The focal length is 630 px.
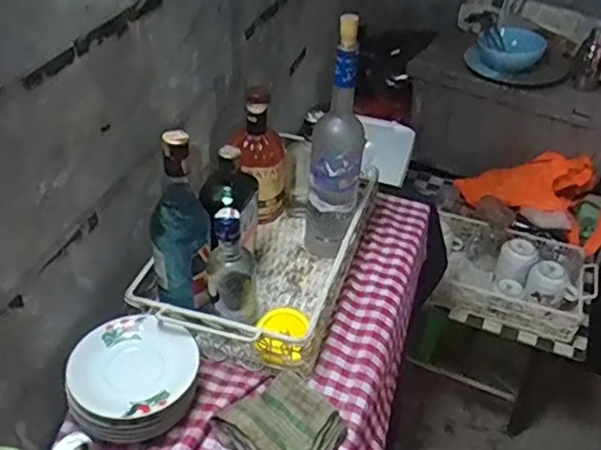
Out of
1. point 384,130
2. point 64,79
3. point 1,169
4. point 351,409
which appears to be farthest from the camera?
point 384,130

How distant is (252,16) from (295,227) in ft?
1.25

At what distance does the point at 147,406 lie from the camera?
0.71 meters

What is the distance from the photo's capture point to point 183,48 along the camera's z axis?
0.90 m

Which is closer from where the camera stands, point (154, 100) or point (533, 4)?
point (154, 100)

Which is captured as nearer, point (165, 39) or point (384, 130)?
point (165, 39)

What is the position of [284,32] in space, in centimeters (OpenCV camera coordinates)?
(-3.3, -39.8, 131.2)

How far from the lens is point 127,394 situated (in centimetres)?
72.3

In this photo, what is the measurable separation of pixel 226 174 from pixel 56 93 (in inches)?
9.80

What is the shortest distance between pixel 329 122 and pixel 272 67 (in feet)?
1.52

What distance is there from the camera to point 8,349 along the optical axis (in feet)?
2.19

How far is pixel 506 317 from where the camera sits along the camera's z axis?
137.0 cm

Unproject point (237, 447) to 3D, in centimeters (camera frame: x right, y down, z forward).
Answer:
(-7.3, 25.8, 73.2)

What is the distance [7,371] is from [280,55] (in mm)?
854

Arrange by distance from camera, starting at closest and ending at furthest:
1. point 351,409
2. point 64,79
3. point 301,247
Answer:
point 64,79
point 351,409
point 301,247

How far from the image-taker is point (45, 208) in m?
0.67

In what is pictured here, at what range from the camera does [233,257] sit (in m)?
0.78

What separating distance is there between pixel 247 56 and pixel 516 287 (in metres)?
0.75

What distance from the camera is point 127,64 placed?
0.76 m

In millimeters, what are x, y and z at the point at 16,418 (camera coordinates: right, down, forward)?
(-317, 216, 709)

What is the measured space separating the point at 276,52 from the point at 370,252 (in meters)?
0.51

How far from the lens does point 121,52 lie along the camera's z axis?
745 mm
